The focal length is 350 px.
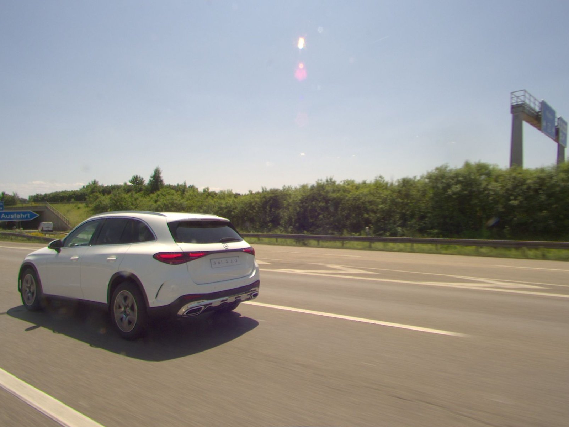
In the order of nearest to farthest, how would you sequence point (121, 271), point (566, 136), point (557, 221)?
point (121, 271) → point (557, 221) → point (566, 136)

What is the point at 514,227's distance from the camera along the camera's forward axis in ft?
66.6

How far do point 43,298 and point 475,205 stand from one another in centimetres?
2132

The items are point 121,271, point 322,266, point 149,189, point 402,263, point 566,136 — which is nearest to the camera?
point 121,271

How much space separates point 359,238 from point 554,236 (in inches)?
425

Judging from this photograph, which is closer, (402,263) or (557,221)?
(402,263)

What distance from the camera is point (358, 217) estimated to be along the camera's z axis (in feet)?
87.5

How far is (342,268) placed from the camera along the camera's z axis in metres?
11.5

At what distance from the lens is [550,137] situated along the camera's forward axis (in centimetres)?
2981

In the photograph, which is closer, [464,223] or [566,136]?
[464,223]

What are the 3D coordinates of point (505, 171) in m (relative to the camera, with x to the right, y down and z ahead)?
(13.19, -2.40, 20.27)

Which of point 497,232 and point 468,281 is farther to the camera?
point 497,232

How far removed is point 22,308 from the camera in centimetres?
634

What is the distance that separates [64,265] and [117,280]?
54.0 inches

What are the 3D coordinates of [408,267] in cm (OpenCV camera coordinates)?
(431, 180, 1194)

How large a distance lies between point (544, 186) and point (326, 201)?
16585mm

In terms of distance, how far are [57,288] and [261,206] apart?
28387 millimetres

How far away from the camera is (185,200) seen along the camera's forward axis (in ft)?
159

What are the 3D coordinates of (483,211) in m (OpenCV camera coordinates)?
(11.84, -0.09, 20.18)

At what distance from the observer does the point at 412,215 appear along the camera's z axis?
24.7 m

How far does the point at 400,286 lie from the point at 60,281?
6.88m

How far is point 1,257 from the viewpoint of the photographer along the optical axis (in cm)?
1562

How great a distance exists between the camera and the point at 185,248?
4168 millimetres
